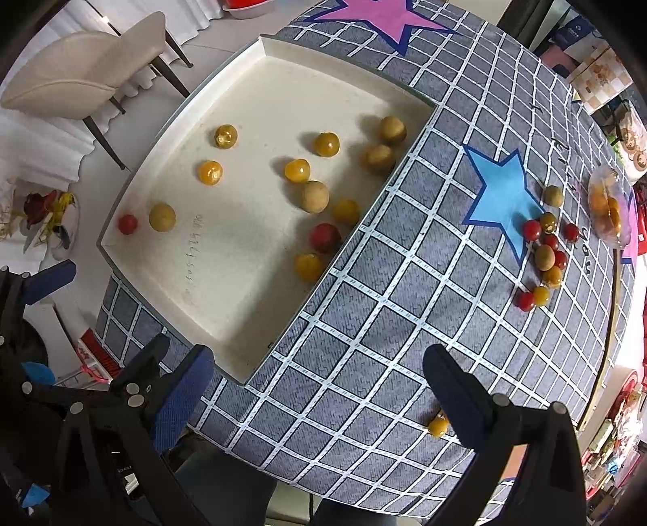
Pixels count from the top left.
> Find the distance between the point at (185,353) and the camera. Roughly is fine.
Approx. 8 inches
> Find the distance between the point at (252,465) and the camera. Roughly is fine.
Approx. 8 inches
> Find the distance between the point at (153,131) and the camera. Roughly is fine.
Approx. 31 inches
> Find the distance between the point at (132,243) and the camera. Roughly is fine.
Approx. 8 inches
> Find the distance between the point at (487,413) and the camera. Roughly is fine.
Approx. 2 inches
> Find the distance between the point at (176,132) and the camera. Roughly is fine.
Approx. 8 inches
